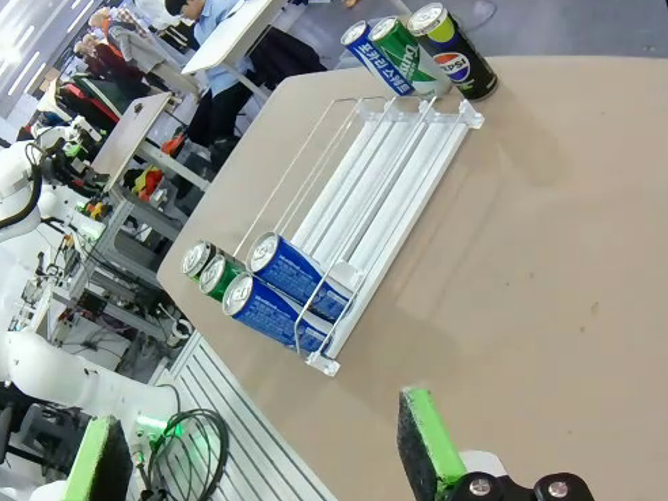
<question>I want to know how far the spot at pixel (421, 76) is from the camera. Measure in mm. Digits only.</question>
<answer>634</answer>
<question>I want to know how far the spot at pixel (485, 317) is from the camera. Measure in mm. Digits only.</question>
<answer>479</answer>
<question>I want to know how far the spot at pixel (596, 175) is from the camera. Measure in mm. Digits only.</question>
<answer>457</answer>
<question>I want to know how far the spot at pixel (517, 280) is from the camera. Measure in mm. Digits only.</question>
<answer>471</answer>
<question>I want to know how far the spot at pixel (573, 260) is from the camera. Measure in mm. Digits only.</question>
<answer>436</answer>
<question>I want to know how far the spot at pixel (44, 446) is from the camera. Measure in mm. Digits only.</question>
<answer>3416</answer>
